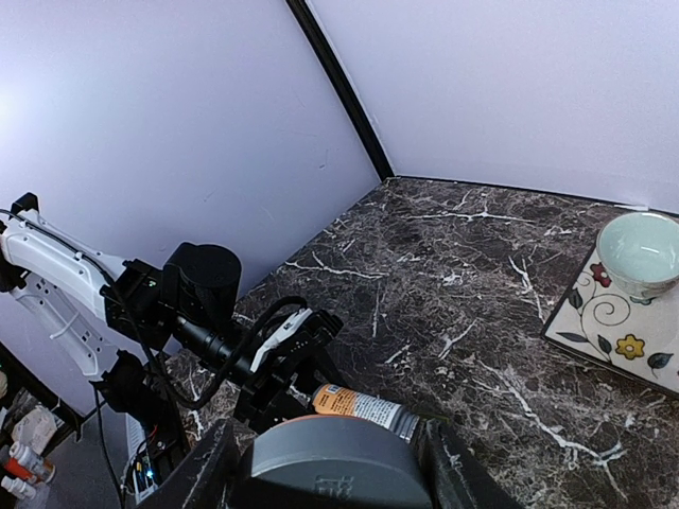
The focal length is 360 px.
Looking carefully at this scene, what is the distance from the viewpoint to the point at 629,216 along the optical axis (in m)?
0.325

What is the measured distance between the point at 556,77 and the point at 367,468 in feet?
1.914

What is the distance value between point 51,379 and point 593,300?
3.290 feet

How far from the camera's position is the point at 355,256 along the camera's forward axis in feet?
2.269

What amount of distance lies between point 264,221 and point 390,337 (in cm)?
45.6

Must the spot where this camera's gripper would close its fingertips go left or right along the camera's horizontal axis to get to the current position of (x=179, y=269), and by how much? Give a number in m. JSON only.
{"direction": "left", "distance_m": 0.133}

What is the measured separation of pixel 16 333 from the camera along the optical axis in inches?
22.38

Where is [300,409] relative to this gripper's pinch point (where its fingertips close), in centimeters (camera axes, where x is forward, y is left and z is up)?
(21.5, 2.6, -8.8)

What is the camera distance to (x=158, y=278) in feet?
1.203

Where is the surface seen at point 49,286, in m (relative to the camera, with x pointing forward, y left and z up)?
(0.406, 0.394, -0.044)

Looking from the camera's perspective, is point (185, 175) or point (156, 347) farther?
point (185, 175)

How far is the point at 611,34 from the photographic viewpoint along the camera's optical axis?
31.5 centimetres

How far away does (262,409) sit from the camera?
311 mm

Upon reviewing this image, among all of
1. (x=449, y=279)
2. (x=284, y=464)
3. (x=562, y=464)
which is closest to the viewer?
(x=284, y=464)

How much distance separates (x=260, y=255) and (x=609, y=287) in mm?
699

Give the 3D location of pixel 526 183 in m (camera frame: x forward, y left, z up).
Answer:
(0.610, -0.373, 0.135)

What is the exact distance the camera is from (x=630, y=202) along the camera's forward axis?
0.440 metres

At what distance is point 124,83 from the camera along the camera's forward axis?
1.957ft

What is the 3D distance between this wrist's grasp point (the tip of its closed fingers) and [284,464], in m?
0.030

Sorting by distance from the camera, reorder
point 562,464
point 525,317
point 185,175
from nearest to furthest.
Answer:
point 562,464
point 525,317
point 185,175

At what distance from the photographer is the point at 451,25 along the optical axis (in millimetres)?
512

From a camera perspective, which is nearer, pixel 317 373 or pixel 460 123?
pixel 317 373

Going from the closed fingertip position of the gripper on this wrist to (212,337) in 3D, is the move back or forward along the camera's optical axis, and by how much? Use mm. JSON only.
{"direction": "forward", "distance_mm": 250}

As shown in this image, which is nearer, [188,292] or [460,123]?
[188,292]

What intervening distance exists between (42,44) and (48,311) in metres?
0.533

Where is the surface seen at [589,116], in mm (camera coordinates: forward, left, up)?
(423, -391, 210)

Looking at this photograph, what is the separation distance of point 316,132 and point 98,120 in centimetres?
50.3
